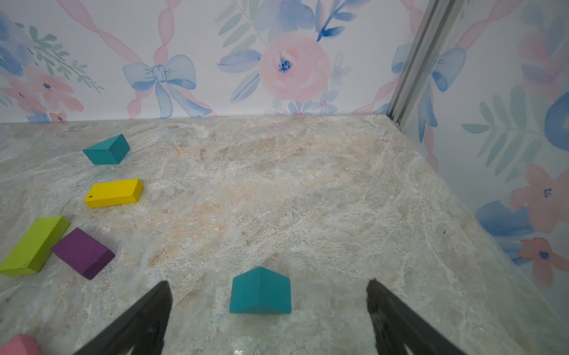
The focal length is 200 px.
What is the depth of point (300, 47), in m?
0.380
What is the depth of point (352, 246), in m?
0.221
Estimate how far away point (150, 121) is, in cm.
41.7
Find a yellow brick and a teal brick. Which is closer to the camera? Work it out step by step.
Yellow brick: pixel (117, 193), depth ≈ 26.3 cm
Teal brick: pixel (259, 287), depth ≈ 17.0 cm
Depths: 17.0 < 26.3
Closer: teal brick
